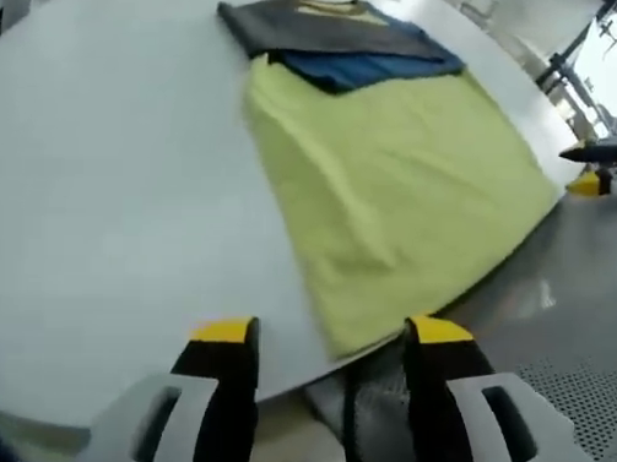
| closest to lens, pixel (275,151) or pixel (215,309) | Pixel (215,309) |
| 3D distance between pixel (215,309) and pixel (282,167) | 9.3 centimetres |
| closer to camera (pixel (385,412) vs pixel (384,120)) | Pixel (385,412) |
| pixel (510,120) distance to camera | 27.4 centimetres |
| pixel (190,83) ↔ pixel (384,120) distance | 16.8 centimetres |
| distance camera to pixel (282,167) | 15.8 centimetres |
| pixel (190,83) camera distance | 17.6 centimetres |
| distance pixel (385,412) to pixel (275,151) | 17.8 centimetres |
